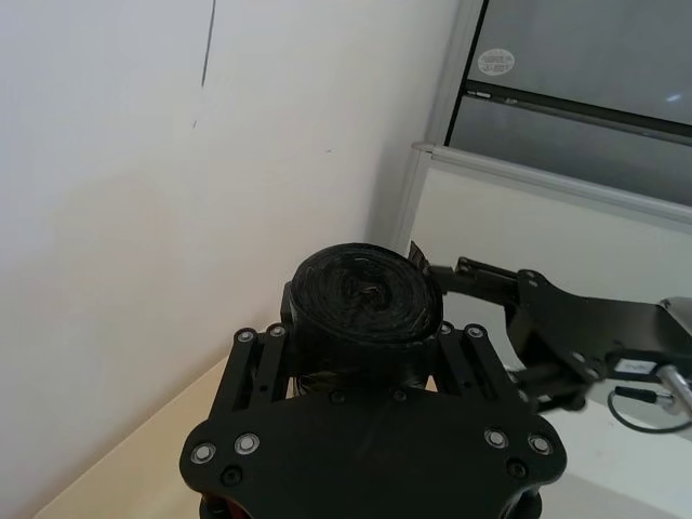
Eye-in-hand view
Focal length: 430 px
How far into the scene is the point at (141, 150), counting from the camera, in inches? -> 9.6 inches
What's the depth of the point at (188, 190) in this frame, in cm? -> 29.5 centimetres
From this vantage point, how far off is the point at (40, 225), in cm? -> 20.5 centimetres
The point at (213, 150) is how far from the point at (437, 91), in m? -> 0.652 metres
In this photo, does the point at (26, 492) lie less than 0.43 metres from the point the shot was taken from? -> Yes
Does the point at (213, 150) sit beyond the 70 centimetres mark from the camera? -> No
